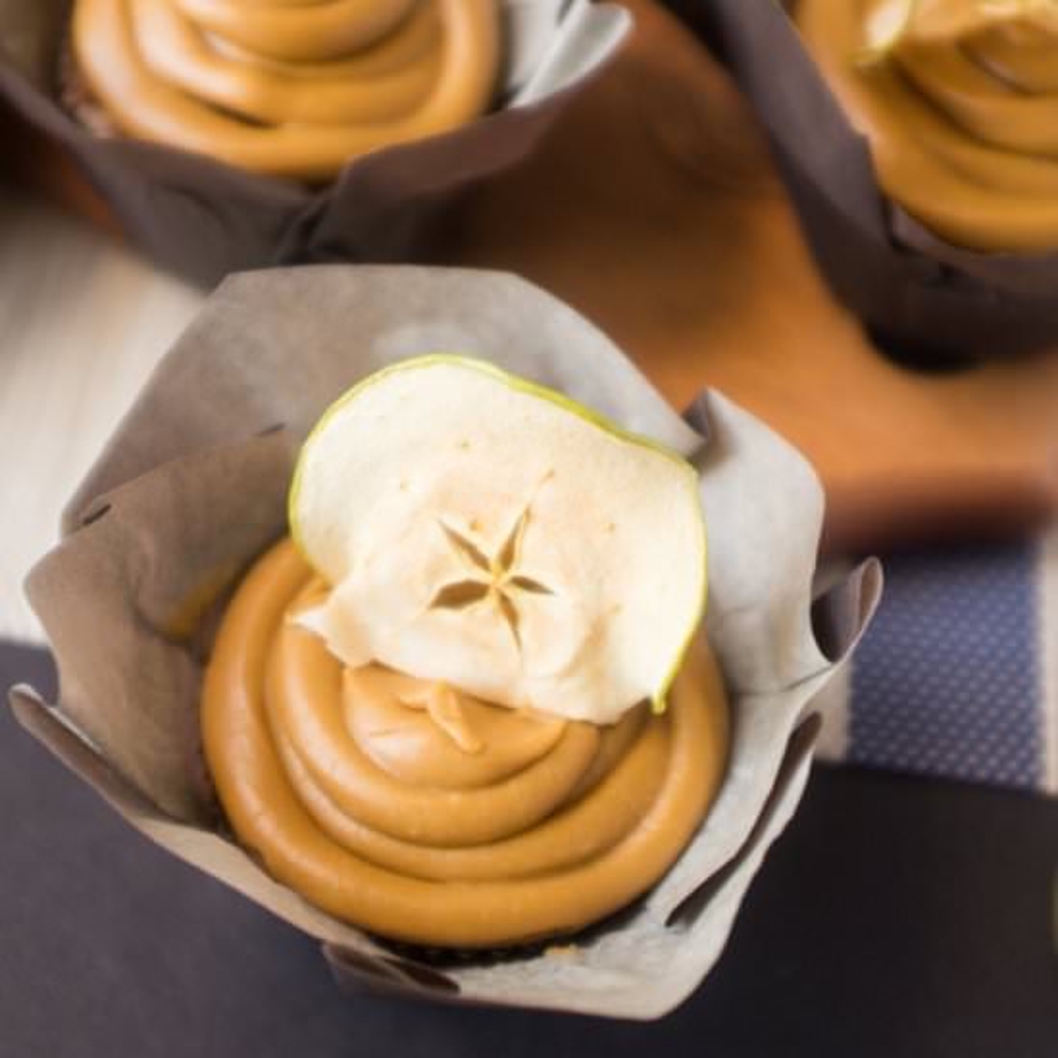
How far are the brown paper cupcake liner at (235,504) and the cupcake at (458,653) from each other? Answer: 4.4 cm.
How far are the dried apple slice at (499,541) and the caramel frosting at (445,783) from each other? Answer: 3.2 cm.
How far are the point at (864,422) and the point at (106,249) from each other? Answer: 12.5 cm.
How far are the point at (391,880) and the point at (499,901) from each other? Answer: 1.4 cm.
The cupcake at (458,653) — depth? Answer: 28.2 cm.
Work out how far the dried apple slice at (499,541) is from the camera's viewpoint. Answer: 27.6 cm.
